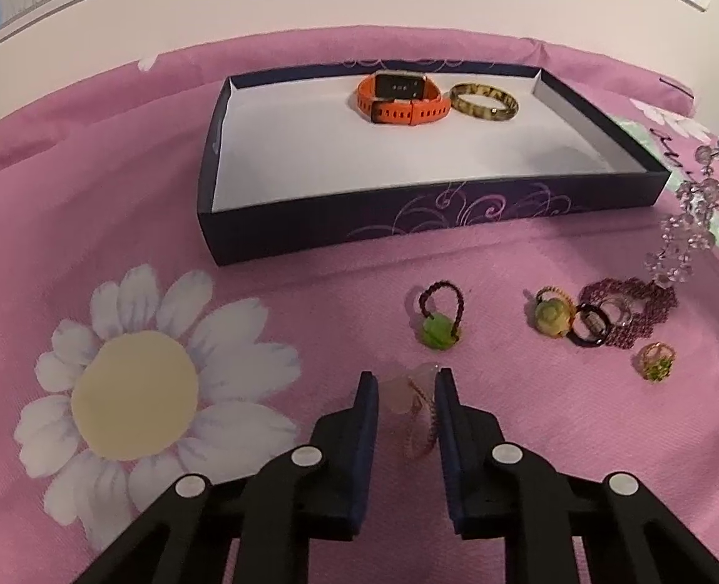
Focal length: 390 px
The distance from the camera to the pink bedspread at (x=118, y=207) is 8 inches.
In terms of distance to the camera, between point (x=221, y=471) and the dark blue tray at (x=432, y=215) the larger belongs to the dark blue tray at (x=432, y=215).
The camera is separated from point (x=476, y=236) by 7 inches.
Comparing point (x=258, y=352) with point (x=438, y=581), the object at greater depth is point (x=258, y=352).
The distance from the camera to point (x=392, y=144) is 10 inches.
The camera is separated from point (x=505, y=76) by 12 inches.
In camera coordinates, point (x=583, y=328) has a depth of 6 inches.
